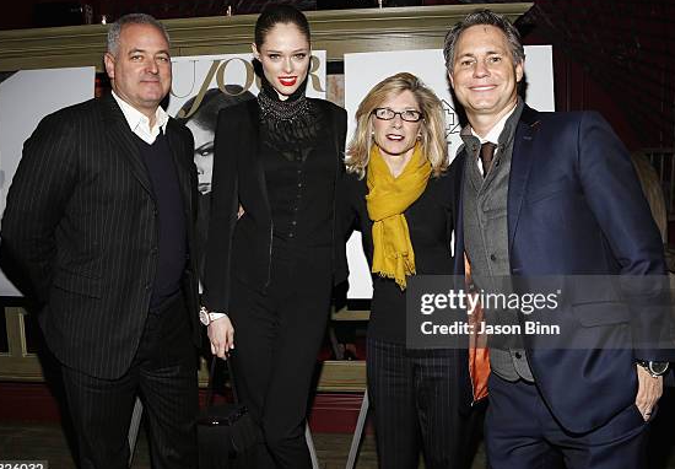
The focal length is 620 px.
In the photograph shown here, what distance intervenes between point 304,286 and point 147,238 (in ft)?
1.86

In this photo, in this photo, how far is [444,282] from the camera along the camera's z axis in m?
2.08

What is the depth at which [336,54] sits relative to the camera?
121 inches

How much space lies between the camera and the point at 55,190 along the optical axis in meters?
2.05

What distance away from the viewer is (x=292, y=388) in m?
2.14

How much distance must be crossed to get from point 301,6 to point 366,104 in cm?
463

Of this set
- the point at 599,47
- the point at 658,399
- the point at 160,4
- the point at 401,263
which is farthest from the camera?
the point at 160,4

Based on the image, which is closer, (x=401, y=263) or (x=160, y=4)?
(x=401, y=263)

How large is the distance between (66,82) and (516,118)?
248cm

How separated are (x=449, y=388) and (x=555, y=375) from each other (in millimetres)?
469

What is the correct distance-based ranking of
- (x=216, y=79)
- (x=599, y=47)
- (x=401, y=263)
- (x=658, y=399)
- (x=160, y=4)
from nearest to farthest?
(x=658, y=399)
(x=401, y=263)
(x=216, y=79)
(x=599, y=47)
(x=160, y=4)

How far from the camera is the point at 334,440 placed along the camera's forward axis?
139 inches

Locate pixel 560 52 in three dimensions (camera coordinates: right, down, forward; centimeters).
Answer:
(201, -164, 559)

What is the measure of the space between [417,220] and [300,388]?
704 mm

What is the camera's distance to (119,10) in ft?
21.4

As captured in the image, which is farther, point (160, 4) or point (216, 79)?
point (160, 4)

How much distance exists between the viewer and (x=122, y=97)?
7.25ft

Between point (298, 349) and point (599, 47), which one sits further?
point (599, 47)

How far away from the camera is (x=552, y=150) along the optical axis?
5.23 feet

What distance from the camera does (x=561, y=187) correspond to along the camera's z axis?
1583 mm

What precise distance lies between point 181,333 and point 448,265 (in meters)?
1.03

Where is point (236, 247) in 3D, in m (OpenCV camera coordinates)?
(-0.35, 0.04, 2.18)

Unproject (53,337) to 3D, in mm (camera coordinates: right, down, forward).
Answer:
(-986, 356, 2170)
